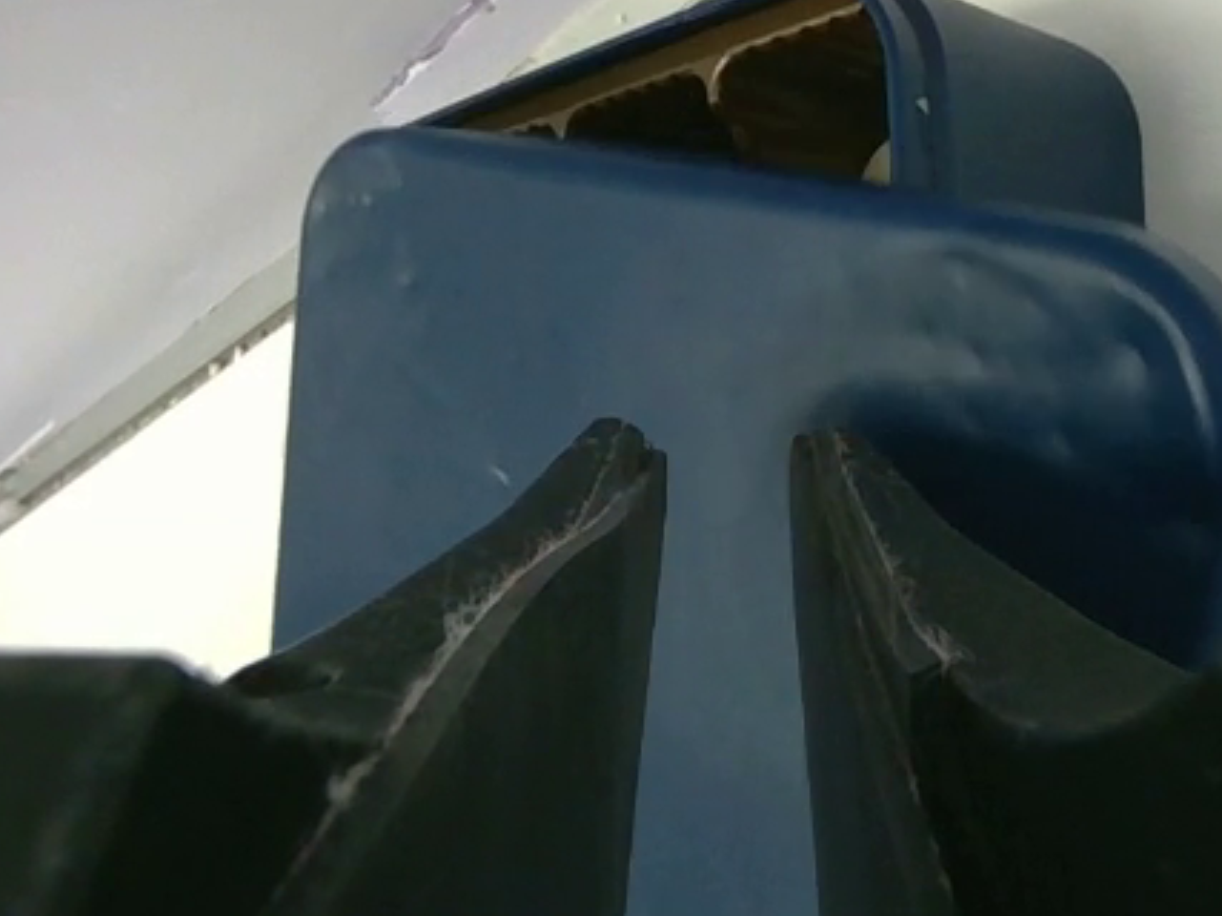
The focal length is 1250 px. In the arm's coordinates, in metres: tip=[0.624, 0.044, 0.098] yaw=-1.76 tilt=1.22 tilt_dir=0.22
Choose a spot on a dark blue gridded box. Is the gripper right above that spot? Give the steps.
Dark blue gridded box: at (842, 78)
Going straight down, the gripper lands at: (787, 448)
Gap right in the image: about -0.021 m (measured parallel to the ground, though from here the point appears right of the landing spot)
Gap up in the image: about 0.062 m
Image right, in the arm's axes = (cos(yaw), sin(yaw)) = (cos(-1.76), sin(-1.76)) = (-0.188, -0.982)
Image up, in the arm's axes = (-sin(yaw), cos(yaw)) = (0.982, -0.188)
Move = gap right * image right + gap up * image up = -0.021 * (-0.188, -0.982) + 0.062 * (0.982, -0.188) = (0.065, 0.009) m
Target = tip + move = (0.624, 0.044) + (0.065, 0.009) = (0.689, 0.053) m
Length of the move = sqrt(0.065^2 + 0.009^2) = 0.066 m
Lined up (within 0.02 m)? 0.066 >= 0.02, so no
